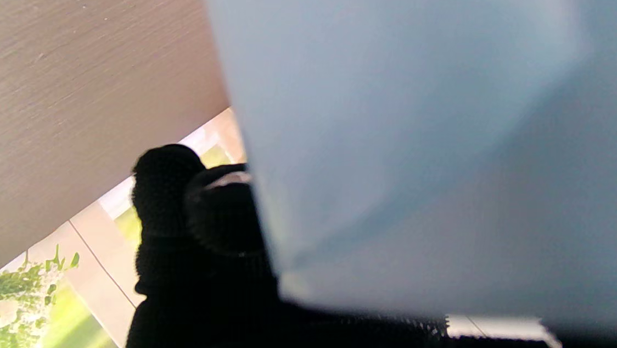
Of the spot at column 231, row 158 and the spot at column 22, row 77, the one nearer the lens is the spot at column 22, row 77.
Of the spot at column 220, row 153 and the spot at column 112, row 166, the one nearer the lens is the spot at column 112, row 166.
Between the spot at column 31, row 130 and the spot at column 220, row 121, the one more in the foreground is the spot at column 31, row 130.
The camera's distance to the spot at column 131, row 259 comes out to 38.0cm.
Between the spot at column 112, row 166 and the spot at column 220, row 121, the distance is 15.0cm.
